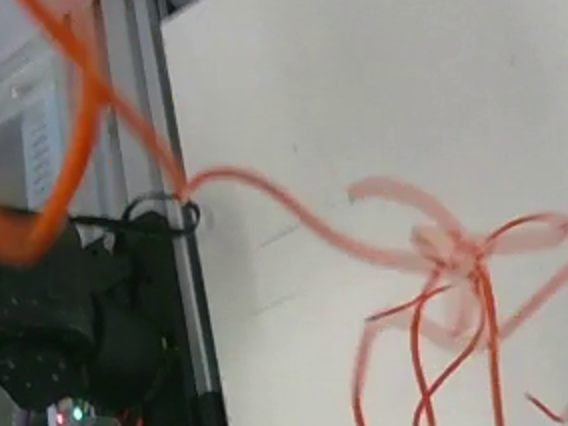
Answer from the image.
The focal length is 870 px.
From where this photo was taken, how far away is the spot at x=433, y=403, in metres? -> 0.424 m
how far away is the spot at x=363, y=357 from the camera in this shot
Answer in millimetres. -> 457 mm
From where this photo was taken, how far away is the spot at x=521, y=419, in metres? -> 0.396 m
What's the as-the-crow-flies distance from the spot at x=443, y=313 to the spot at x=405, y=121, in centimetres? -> 12.2 cm
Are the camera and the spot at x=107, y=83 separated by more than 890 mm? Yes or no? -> No
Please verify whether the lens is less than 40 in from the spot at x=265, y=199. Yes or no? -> Yes
